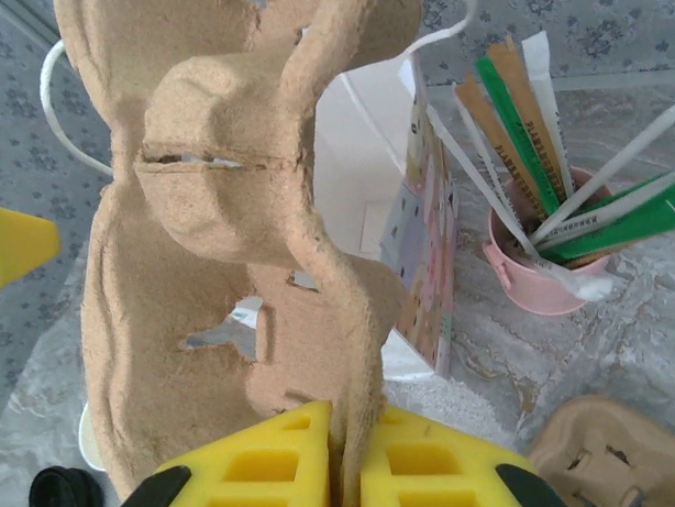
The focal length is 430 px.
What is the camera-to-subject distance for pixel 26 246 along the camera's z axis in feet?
0.58

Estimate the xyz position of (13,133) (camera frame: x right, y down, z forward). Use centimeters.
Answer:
(-51.0, -18.9, 67.2)

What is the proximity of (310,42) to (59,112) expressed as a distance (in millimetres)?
844

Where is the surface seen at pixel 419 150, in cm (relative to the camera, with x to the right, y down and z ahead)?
(4.5, -5.7, 23.7)

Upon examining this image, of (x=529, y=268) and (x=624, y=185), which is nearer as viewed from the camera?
(x=529, y=268)

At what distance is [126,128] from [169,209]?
0.04m

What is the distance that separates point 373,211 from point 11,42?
62.3 centimetres

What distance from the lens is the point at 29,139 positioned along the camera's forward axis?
69.4 cm

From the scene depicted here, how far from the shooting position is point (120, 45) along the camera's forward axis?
110 mm

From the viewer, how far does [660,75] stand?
46.1cm

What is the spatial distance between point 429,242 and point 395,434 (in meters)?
0.22

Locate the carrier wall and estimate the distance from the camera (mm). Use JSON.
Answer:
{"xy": [349, 461], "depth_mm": 63}

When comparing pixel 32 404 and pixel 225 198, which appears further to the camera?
pixel 32 404

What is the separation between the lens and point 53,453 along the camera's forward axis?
1.897 feet

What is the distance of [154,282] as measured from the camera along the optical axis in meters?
0.12

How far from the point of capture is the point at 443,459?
7.0cm

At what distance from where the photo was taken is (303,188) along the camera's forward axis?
7.3 cm
